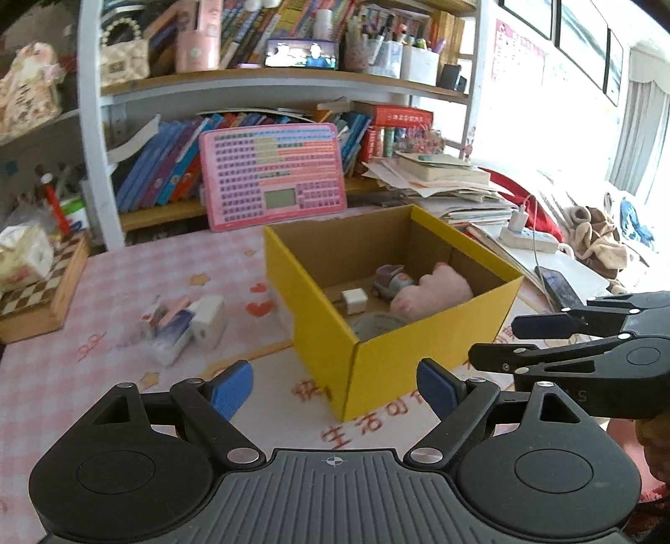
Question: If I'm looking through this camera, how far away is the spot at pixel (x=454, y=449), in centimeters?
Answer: 6.1 centimeters

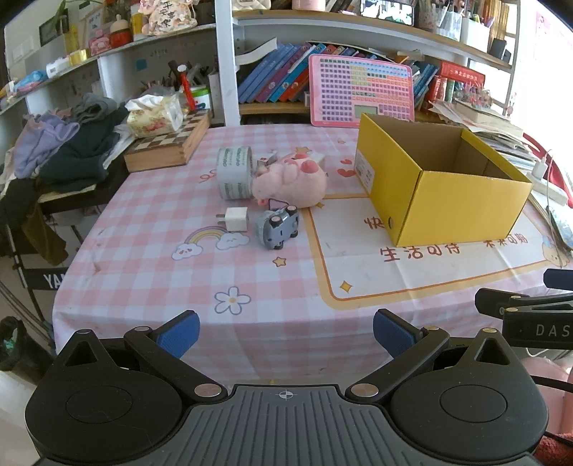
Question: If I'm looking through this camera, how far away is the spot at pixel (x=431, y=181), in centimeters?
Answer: 26.5 centimeters

